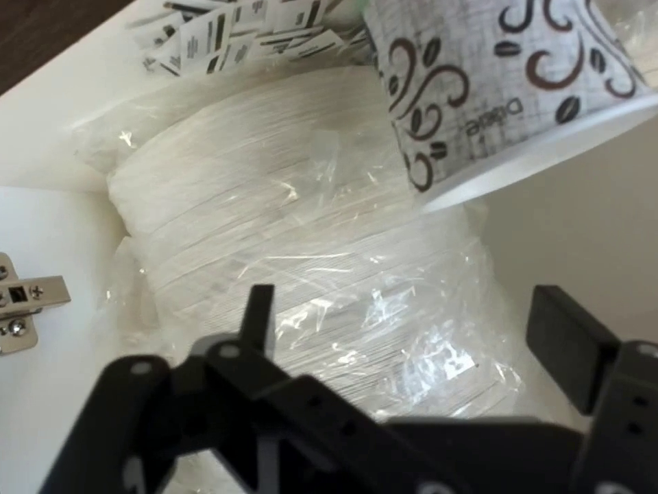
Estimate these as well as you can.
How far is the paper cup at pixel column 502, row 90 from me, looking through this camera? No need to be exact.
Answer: 16cm
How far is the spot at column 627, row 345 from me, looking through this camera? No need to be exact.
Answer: 13cm
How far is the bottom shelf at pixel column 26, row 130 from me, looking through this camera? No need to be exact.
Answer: 24cm
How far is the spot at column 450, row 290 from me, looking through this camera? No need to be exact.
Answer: 27cm
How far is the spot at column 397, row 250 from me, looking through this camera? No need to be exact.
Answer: 27cm
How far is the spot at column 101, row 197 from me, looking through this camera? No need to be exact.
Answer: 35cm
